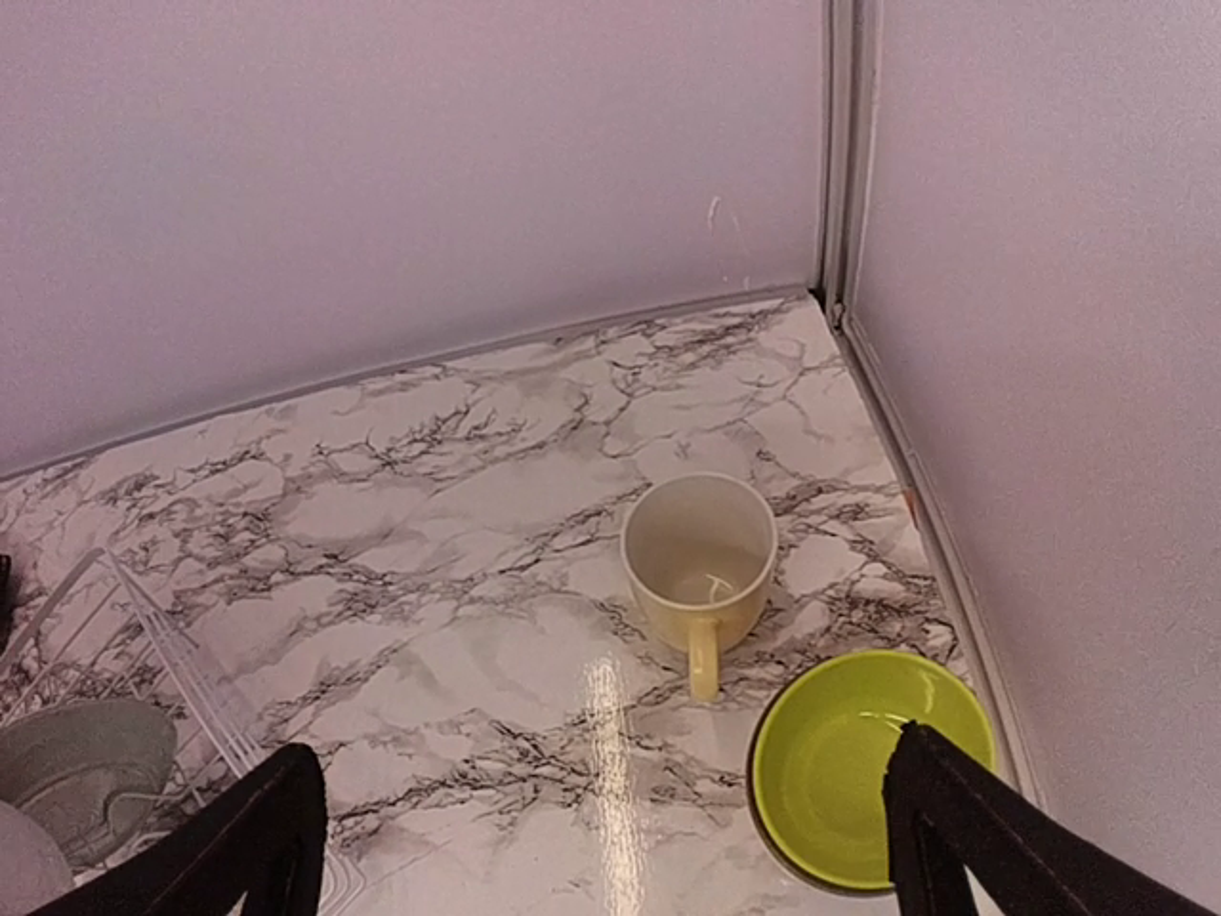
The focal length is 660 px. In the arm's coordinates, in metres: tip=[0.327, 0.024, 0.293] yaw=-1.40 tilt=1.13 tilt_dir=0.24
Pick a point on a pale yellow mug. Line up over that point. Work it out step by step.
Pale yellow mug: pixel (697, 542)
Where the gripper would land: (678, 861)
Gap right in the picture ~ 0.024 m
Gap up in the picture ~ 0.175 m
Picture right, in the arm's axes = (cos(yaw), sin(yaw)) = (cos(-1.40), sin(-1.40)) = (0.170, -0.985)
Picture up, in the arm's axes = (-sin(yaw), cos(yaw)) = (0.985, 0.170)
Move = gap right * picture right + gap up * picture up = 0.024 * (0.170, -0.985) + 0.175 * (0.985, 0.170) = (0.176, 0.006) m
Target = tip + move = (0.327, 0.024) + (0.176, 0.006) = (0.503, 0.030) m
Distance to move = sqrt(0.176**2 + 0.006**2) = 0.176 m
Lined up before moving (within 0.02 m)? 0.176 >= 0.02, so no
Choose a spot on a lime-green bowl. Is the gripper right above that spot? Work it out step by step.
Lime-green bowl: pixel (825, 743)
Where the gripper would land: (678, 861)
Gap right in the picture ~ 0.078 m
Gap up in the picture ~ 0.048 m
Picture right, in the arm's axes = (cos(yaw), sin(yaw)) = (cos(-1.40), sin(-1.40)) = (0.170, -0.985)
Picture up, in the arm's axes = (-sin(yaw), cos(yaw)) = (0.985, 0.170)
Move = gap right * picture right + gap up * picture up = 0.078 * (0.170, -0.985) + 0.048 * (0.985, 0.170) = (0.061, -0.069) m
Target = tip + move = (0.327, 0.024) + (0.061, -0.069) = (0.388, -0.045) m
Distance to move = sqrt(0.061**2 + (-0.069)**2) = 0.092 m
Lined up (within 0.02 m)? 0.092 >= 0.02, so no
